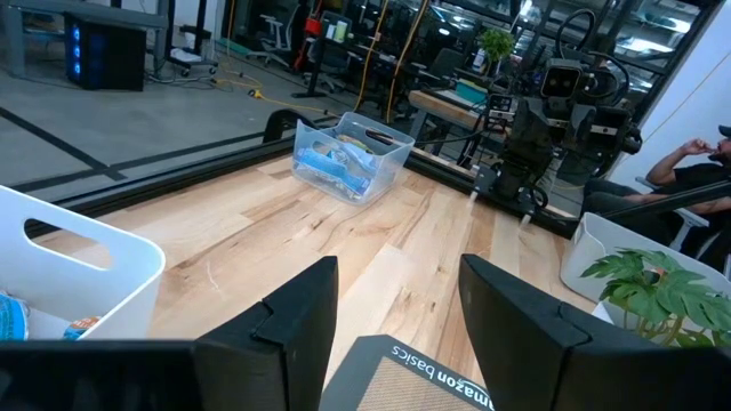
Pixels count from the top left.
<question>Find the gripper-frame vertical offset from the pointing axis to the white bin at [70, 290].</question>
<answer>down 0.072 m</answer>
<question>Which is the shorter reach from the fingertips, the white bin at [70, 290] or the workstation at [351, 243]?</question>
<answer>the white bin</answer>
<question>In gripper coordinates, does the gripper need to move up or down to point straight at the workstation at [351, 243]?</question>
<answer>down</answer>
